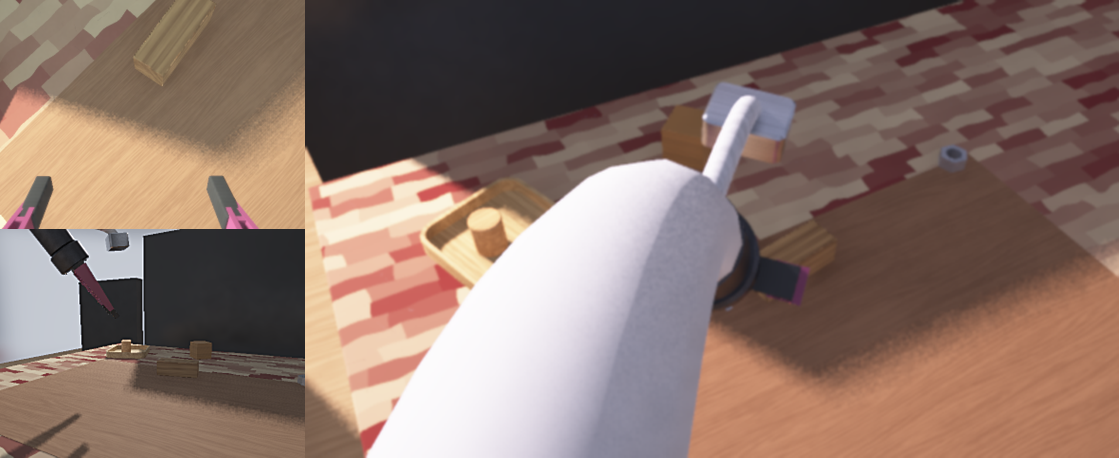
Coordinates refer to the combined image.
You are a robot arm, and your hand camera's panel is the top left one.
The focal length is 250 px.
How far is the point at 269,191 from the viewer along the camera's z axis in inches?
9.02

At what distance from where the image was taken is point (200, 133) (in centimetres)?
23.9

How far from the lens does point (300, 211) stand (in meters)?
0.23

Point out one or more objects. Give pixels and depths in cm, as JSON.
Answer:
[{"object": "block", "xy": [174, 35], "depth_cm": 22.5}]

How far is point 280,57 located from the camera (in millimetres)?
253

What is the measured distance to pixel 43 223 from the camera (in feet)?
0.73

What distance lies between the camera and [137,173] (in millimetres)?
231

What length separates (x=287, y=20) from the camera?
0.853 ft
